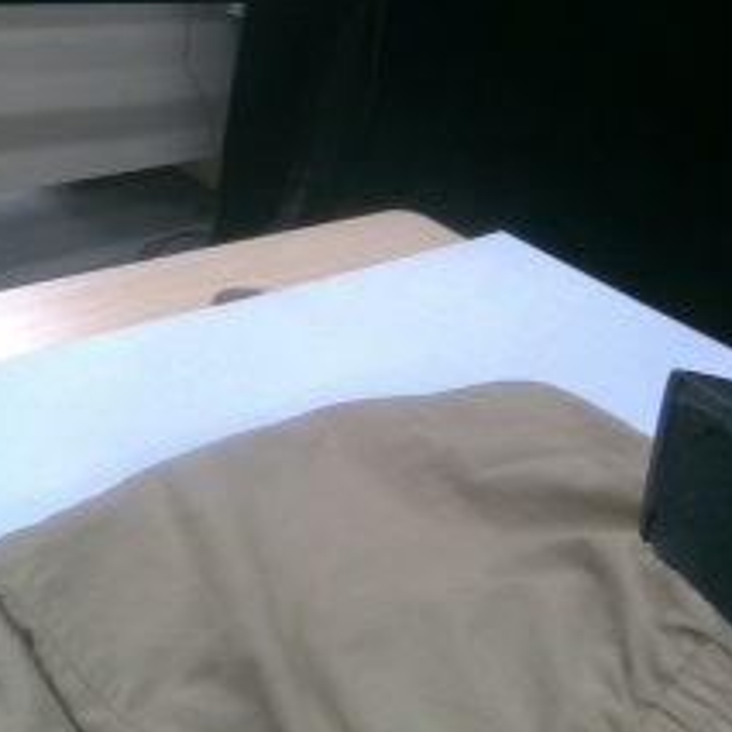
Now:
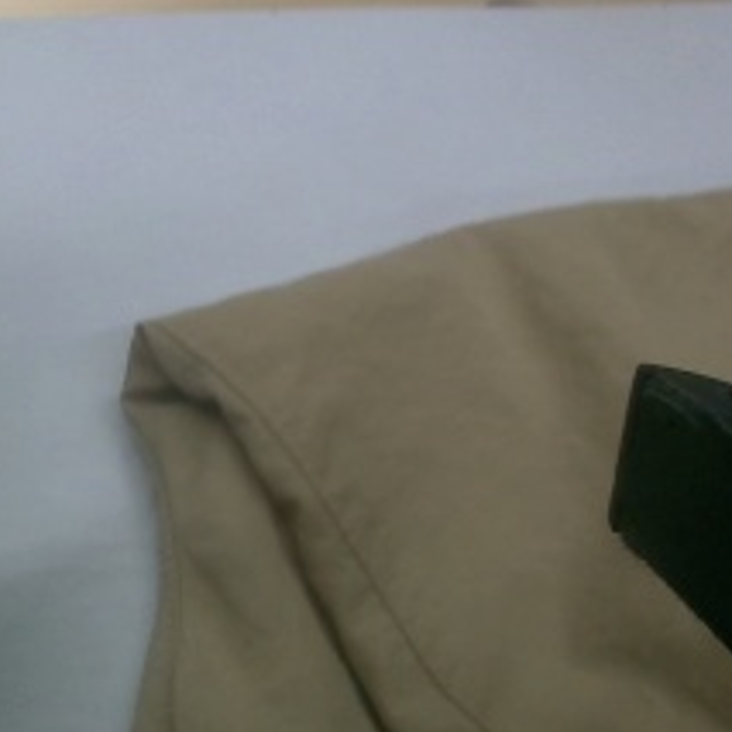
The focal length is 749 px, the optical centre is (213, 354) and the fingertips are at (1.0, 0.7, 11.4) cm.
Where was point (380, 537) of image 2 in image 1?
[78, 641]
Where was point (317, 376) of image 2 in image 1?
[45, 567]
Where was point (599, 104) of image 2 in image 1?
[267, 362]
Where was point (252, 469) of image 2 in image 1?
[9, 619]
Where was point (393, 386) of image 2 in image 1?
[94, 565]
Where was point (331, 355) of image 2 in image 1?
[59, 555]
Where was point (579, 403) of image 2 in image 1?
[196, 556]
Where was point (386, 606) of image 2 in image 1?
[77, 672]
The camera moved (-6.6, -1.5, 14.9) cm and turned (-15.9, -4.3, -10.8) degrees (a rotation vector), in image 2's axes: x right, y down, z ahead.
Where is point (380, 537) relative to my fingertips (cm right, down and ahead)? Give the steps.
In image 1: (78, 641)
Lens distortion: small
With the camera's turn undone = (78, 641) rotated by (15.9, 4.3, 10.8) degrees = (113, 397)
Parallax in x = 113 - 380 = -267 px
Pixels from centre = 113 - 213 = -100 px
Depth = (focal length * move right - pixels from centre * move ahead) / parallax = (749 * (-6.6) - (-100) * 14.9) / (-267) = (-4943.4 - (-1490)) / (-267) = -3453.4 / (-267) = 12.9 cm
Right of the camera = (x - centre x) * depth / focal length = (380 - 213) * 12.9 / 749 = 2.9 cm
Down from the camera = (y - centre y) * depth / focal length = (537 - 354) * 12.9 / 749 = 3.2 cm
Offset = (right, down, depth) - fingertips = (2.9, 3.2, 12.9) - (1.0, 0.7, 11.4) = (1.9, 2.5, 1.5) cm
Between the fingers? no
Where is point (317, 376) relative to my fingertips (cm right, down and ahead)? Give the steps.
In image 1: (45, 567)
Lens distortion: small
With the camera's turn undone = (45, 567) rotated by (15.9, 4.3, 10.8) degrees = (92, 325)
Parallax in x = 92 - 317 = -225 px
Pixels from centre = 92 - 213 = -121 px
Depth = (focal length * move right - pixels from centre * move ahead) / parallax = (749 * (-6.6) - (-121) * 14.9) / (-225) = (-4943.4 - (-1802.9)) / (-225) = -3140.5 / (-225) = 14.0 cm
Right of the camera = (x - centre x) * depth / focal length = (317 - 213) * 14.0 / 749 = 1.9 cm
Down from the camera = (y - centre y) * depth / focal length = (376 - 354) * 14.0 / 749 = 0.4 cm
Offset = (right, down, depth) - fingertips = (1.9, 0.4, 14.0) - (1.0, 0.7, 11.4) = (0.9, -0.3, 2.6) cm
Between the fingers? no
